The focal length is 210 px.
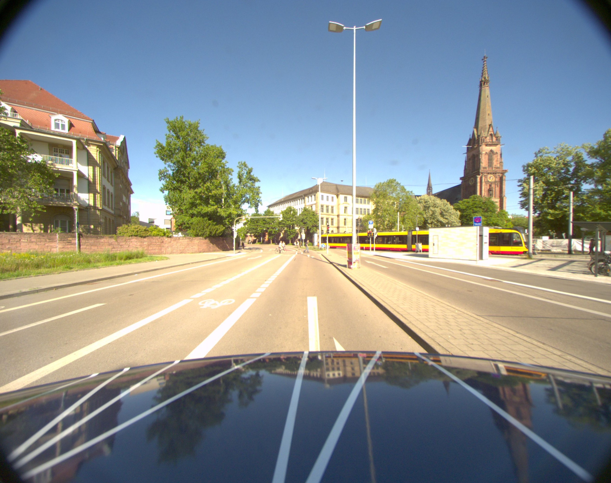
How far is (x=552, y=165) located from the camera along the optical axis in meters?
40.7

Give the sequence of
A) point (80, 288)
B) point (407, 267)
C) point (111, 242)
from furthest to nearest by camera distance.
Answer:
point (111, 242), point (407, 267), point (80, 288)

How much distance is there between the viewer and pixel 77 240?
19.9 meters

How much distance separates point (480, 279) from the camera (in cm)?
967

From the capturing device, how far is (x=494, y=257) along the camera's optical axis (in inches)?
811

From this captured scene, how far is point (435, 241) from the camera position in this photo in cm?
1959

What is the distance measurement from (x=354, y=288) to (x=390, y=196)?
62.3 metres

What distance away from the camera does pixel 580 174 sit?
36.8m

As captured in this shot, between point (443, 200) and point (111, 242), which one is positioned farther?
point (443, 200)

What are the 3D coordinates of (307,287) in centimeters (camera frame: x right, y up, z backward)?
(1, -159, -784)

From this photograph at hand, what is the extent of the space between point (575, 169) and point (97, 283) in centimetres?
6936

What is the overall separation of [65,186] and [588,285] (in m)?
48.0

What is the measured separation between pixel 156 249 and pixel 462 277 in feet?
95.5

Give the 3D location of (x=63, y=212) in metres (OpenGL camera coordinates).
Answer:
(-31.86, 4.05, -28.13)

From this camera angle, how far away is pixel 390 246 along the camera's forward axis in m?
36.3

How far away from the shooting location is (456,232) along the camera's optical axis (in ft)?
59.8

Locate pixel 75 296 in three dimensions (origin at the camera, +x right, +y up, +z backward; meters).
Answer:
(-8.03, -1.80, -7.43)

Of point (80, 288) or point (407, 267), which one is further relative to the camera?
point (407, 267)

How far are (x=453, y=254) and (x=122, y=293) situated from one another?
2203 cm

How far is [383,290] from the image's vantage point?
657cm

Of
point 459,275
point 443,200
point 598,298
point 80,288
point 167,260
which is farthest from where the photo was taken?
point 443,200

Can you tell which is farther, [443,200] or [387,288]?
[443,200]

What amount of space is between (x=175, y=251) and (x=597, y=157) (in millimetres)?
71209
